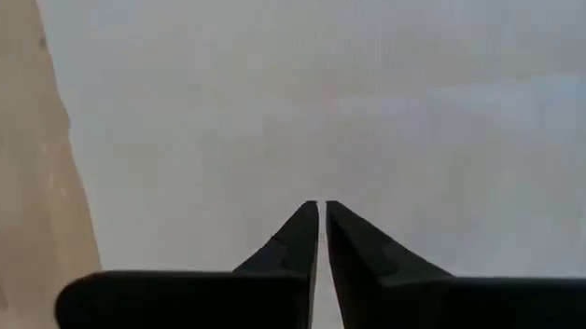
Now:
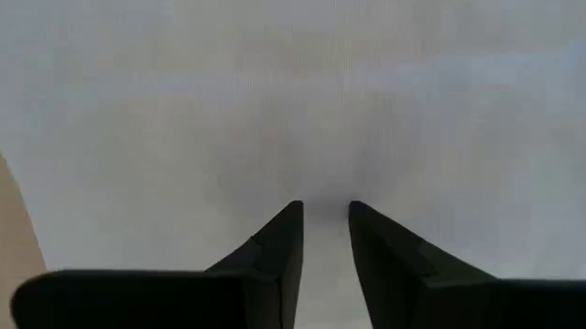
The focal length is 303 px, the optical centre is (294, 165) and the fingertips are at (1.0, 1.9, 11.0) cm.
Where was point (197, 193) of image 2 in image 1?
[220, 200]
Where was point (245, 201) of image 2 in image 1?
[259, 207]
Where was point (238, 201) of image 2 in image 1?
[253, 207]
